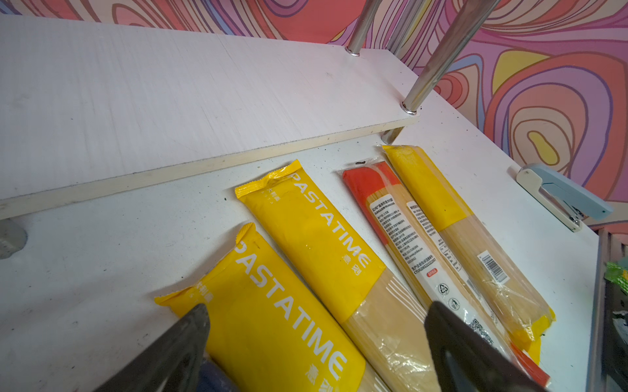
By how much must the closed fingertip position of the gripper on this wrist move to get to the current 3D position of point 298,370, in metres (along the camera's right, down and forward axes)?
(-0.012, 0.067, 0.060)

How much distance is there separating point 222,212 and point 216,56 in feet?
0.58

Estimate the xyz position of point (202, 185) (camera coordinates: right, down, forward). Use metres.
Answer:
(-0.124, -0.007, 0.239)

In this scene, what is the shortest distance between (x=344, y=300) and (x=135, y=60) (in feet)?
0.96

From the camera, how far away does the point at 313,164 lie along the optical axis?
1.030 ft

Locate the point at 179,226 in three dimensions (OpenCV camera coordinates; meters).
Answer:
(-0.130, 0.031, 0.208)

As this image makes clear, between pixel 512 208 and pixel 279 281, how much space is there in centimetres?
47.7

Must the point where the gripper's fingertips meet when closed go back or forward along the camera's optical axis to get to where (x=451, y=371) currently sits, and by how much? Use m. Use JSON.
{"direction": "back", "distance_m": 0.019}

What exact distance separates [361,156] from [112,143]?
0.30 metres

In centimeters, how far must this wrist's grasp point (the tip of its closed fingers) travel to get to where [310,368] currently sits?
9.3

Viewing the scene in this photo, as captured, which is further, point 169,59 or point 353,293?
point 169,59

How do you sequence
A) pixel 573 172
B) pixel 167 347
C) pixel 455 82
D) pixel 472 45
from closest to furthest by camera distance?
pixel 167 347 < pixel 573 172 < pixel 472 45 < pixel 455 82

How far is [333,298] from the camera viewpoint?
0.19 meters

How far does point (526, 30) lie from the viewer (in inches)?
20.44

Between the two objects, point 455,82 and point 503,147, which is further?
point 455,82

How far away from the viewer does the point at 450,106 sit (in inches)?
24.43

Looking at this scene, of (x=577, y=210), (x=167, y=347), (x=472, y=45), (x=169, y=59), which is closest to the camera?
(x=167, y=347)

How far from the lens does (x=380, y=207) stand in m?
0.27

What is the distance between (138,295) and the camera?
17.1cm

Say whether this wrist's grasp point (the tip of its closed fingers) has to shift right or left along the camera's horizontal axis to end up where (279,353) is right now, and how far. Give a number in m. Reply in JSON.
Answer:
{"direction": "left", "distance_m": 0.026}

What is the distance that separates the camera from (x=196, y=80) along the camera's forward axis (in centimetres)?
23.0

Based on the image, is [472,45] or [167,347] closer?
[167,347]

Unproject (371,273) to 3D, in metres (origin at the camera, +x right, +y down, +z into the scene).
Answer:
(0.055, 0.076, 0.219)

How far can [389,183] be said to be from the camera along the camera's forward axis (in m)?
0.29

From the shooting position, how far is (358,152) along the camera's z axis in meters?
0.36

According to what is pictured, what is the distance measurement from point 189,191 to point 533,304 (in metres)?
0.41

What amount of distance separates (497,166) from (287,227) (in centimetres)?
54.0
